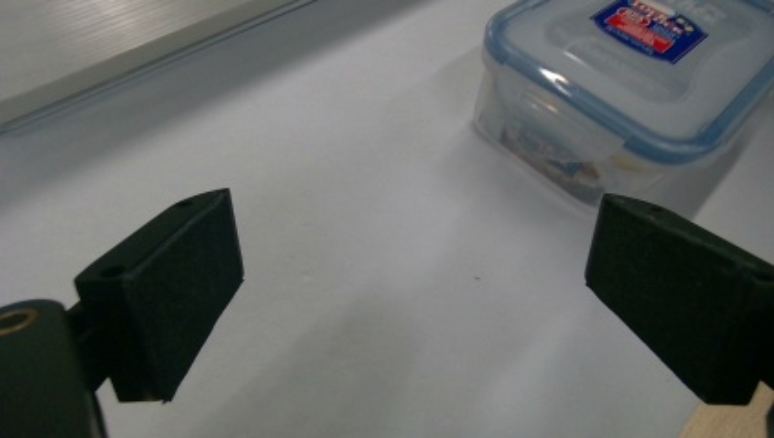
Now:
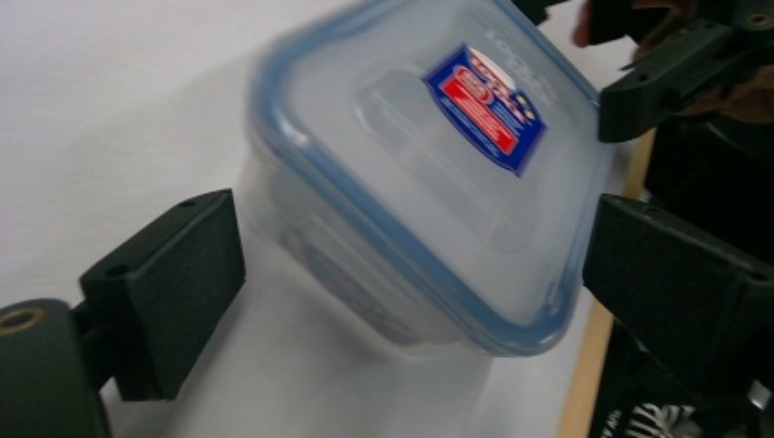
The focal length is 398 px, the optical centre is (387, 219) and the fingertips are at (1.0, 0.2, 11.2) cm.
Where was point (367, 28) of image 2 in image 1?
[550, 1]
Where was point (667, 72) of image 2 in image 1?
out of view
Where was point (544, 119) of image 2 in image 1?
[705, 30]
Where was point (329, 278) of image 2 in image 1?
[535, 150]
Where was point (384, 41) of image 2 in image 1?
[563, 2]
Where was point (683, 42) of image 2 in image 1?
out of view
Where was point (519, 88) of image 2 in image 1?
[679, 14]
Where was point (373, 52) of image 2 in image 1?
[556, 9]
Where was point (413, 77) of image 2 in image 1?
[584, 18]
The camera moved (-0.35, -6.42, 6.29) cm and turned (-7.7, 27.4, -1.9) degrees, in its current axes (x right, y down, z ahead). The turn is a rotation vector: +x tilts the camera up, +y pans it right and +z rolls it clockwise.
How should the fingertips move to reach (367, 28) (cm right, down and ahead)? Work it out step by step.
In image 1: (550, 1)
Lens distortion: small
With the camera's turn undone = (550, 1) rotated by (7.7, -27.4, 1.9) degrees = (364, -51)
Disparity in y = -51 - 28 = -79 px
Pixels from centre = -51 - 219 = -270 px
Depth = (focal length * move down - pixels from centre * move ahead) / disparity = (398 * (-6.42) - (-270) * 6.29) / (-79) = (-2555.16 - (-1698.3)) / (-79) = -856.86 / (-79) = 10.8 cm
Right of the camera = (x - centre x) * depth / focal length = (367 - 387) * 10.8 / 398 = -0.5 cm
Down from the camera = (y - centre y) * depth / focal length = (28 - 219) * 10.8 / 398 = -5.2 cm
Offset = (right, down, depth) - fingertips = (-0.5, -5.2, 10.8) - (1.0, 0.2, 11.2) = (-1.5, -5.4, -0.4) cm
Between the fingers? no
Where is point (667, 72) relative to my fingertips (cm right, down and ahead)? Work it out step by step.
In image 1: out of view, so can't triangulate
Depth ≈ 11.9 cm
Right of the camera ≈ 8.5 cm
Down from the camera ≈ -4.5 cm
Offset = (right, down, depth) - fingertips = (8.5, -4.5, 11.9) - (1.0, 0.2, 11.2) = (7.5, -4.7, 0.7) cm
Between the fingers? no
